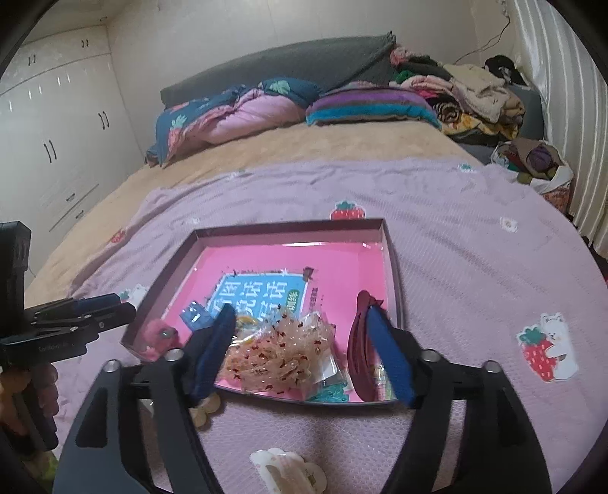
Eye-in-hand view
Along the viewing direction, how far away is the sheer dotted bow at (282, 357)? About 17.7cm from the camera.
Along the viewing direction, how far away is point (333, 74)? About 144.7cm from the camera.
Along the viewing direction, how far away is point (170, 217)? About 49.7cm from the camera.
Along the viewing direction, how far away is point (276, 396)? About 16.0cm from the camera.
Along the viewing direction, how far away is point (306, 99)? About 104.0cm from the camera.
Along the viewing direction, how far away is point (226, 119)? About 106.0cm from the camera.
